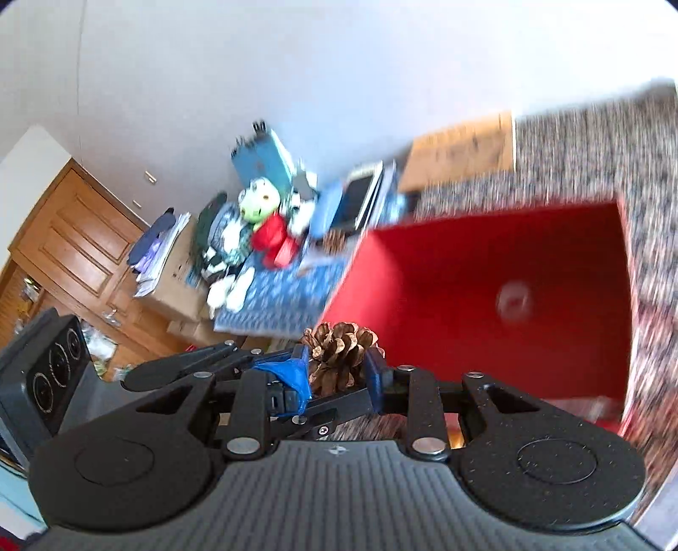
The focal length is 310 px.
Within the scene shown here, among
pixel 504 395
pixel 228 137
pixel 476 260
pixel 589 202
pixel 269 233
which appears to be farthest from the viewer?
pixel 228 137

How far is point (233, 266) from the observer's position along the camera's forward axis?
96.7 cm

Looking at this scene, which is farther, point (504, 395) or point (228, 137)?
point (228, 137)

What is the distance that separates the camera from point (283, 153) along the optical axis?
0.830m

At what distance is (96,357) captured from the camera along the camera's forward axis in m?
1.834

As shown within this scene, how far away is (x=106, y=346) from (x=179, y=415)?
2569 mm

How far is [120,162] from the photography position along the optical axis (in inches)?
55.00

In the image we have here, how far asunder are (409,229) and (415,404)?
0.932 feet

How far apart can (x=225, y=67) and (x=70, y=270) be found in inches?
78.75

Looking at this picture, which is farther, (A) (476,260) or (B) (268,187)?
(B) (268,187)

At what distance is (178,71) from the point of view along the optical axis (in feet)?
2.421

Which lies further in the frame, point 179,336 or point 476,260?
point 179,336

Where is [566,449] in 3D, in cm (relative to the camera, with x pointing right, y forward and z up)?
(4.7, 4.5, -3.6)

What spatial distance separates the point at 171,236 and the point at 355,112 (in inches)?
32.07

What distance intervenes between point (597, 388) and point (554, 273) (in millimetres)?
128

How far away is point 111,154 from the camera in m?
1.369

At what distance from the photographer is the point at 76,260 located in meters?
1.721

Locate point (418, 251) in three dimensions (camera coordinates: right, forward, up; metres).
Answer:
(0.093, 0.362, 0.029)

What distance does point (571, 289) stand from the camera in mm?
272

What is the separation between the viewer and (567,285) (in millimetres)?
274

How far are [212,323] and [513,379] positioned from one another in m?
1.113

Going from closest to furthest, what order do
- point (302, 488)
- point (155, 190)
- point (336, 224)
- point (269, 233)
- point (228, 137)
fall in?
point (302, 488), point (336, 224), point (269, 233), point (228, 137), point (155, 190)

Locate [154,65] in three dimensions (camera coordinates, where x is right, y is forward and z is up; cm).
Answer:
(-60.5, 73.3, 69.1)
